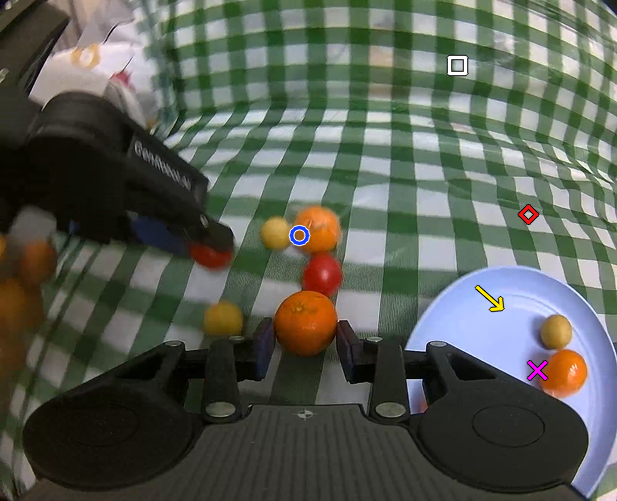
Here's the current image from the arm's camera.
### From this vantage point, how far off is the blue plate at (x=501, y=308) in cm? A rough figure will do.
18 cm

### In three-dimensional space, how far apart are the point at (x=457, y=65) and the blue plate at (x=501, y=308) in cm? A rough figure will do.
34 cm

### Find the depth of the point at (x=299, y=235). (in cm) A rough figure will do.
22 cm

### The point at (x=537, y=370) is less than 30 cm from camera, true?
yes

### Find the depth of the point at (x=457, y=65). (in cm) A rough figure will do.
30 cm

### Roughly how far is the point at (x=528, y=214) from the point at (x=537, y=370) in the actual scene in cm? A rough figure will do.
17 cm

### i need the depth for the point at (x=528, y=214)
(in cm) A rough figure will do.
23 cm

